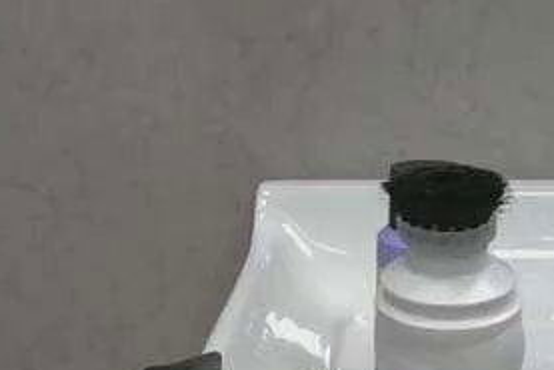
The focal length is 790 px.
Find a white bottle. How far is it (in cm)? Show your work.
Location: (449, 311)
Edges: (375, 325), (521, 325)
Size in pixels = 521 - 375 = 146 px
True size ≈ 3.9 cm
Distance = focal length × true size / size in pixels = 790 × 3.9 / 146 = 21.1 cm
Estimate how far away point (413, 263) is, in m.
0.21
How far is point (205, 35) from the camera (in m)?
0.53
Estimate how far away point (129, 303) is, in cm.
57.4
